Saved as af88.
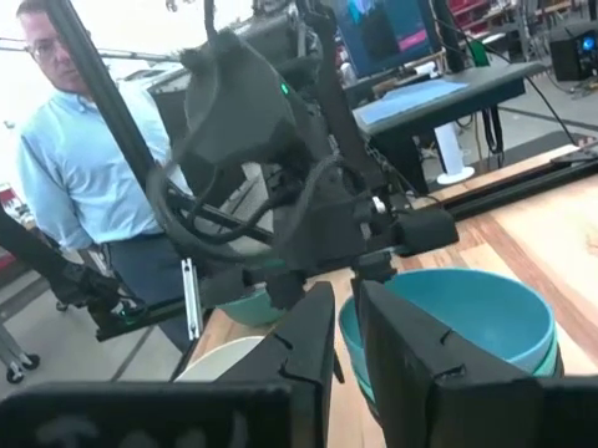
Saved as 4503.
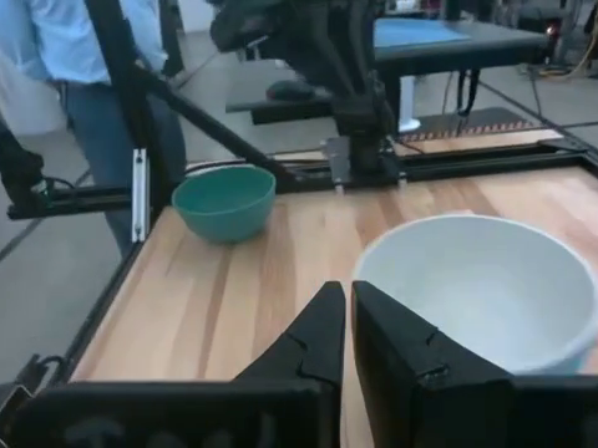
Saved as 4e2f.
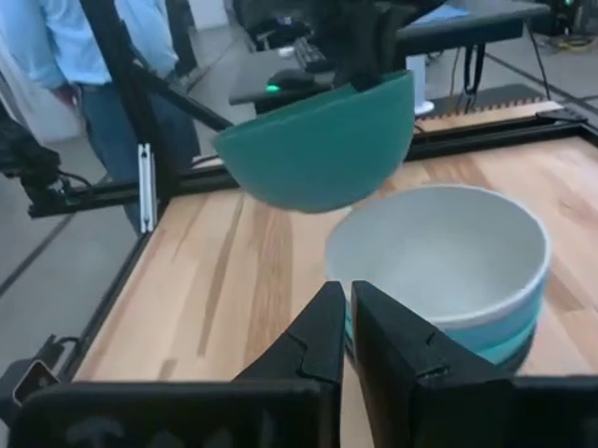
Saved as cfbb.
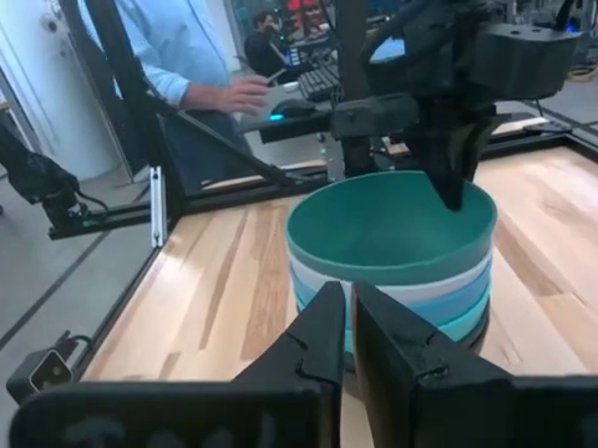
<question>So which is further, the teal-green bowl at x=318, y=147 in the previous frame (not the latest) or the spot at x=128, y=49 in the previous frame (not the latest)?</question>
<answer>The spot at x=128, y=49 in the previous frame (not the latest) lies farther out.</answer>
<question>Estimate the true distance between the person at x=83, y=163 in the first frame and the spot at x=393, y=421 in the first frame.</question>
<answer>Around 130.6 cm, point to point.</answer>
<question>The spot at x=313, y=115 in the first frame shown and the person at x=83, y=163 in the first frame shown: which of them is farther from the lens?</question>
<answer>The person at x=83, y=163 in the first frame shown is further.</answer>
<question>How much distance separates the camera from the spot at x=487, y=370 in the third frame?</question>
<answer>It's roughly 6.1 cm from the lens.</answer>
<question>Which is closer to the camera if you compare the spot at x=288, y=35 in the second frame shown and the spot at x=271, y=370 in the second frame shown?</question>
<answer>The spot at x=271, y=370 in the second frame shown is closer to the camera.</answer>
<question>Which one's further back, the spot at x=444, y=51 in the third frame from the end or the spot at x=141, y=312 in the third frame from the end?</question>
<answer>I'd go with the spot at x=444, y=51 in the third frame from the end.</answer>
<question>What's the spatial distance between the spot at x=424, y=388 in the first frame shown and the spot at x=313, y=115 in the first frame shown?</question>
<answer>About 21.9 cm.</answer>
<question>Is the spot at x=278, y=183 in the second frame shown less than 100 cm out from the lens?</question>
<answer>Yes</answer>
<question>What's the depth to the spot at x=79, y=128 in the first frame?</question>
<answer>The camera is 117.9 cm from the spot at x=79, y=128 in the first frame.</answer>
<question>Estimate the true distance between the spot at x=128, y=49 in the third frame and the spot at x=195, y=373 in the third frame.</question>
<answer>About 48.8 cm apart.</answer>
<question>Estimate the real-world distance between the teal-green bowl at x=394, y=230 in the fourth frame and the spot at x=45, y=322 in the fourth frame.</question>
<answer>About 230.8 cm apart.</answer>
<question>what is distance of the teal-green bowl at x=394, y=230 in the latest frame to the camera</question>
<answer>37.8 cm, roughly.</answer>
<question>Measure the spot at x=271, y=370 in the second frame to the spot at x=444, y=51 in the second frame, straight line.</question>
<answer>Somewhere around 103.7 cm.</answer>
